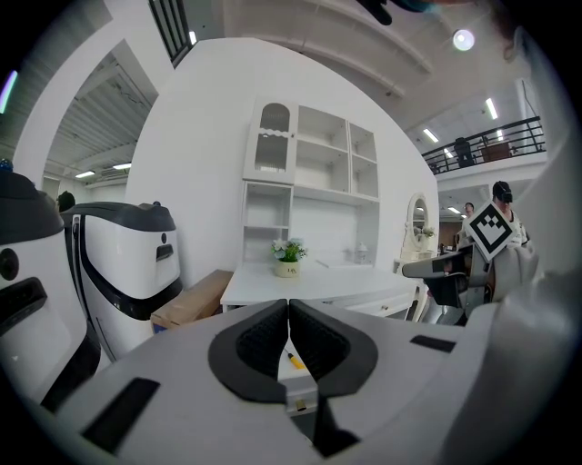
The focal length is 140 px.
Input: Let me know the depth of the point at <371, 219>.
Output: 40.1 inches.
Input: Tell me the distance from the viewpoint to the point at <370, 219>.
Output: 40.4 inches.
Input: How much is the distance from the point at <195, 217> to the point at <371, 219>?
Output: 53.5 inches.
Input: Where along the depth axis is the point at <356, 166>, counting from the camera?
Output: 41.0 inches.
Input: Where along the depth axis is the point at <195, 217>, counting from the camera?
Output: 34.6 inches.
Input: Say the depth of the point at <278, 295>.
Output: 18.3 inches.
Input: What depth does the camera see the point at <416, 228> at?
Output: 57.2 inches.
